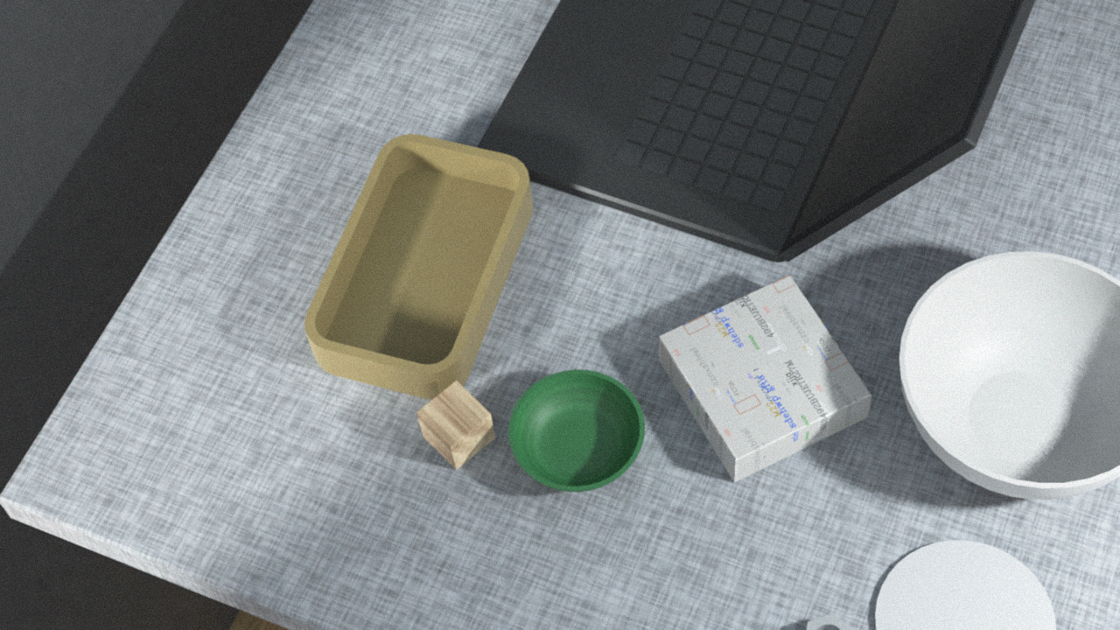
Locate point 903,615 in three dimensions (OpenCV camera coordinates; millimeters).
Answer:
(192, 168, 1037)

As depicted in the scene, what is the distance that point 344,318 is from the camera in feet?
3.814

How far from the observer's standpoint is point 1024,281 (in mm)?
1098

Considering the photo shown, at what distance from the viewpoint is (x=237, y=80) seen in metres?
1.506

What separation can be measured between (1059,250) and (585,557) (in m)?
0.357

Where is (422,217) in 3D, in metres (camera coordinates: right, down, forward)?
(-0.089, -0.063, 1.198)

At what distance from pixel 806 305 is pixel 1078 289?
159 millimetres

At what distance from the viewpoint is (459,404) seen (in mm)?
1094

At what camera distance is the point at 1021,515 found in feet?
3.503

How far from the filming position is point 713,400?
1.086 meters

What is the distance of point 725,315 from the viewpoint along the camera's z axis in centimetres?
111.5

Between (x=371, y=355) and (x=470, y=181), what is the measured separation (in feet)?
0.517

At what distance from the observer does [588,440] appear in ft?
3.629

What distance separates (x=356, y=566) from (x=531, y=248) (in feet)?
0.781

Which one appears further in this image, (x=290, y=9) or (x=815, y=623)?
(x=290, y=9)

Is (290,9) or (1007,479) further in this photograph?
(290,9)

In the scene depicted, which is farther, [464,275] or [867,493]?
[464,275]
